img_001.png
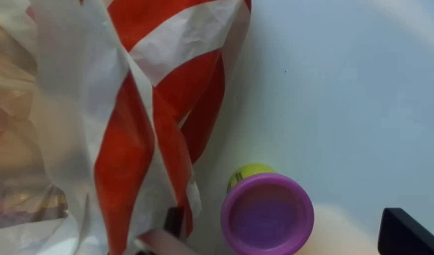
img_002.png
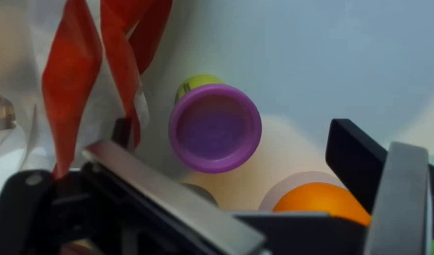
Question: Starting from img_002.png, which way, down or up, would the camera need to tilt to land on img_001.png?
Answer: Up

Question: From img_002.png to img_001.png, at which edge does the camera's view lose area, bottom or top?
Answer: Bottom

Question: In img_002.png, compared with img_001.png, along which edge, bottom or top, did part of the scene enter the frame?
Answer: Bottom

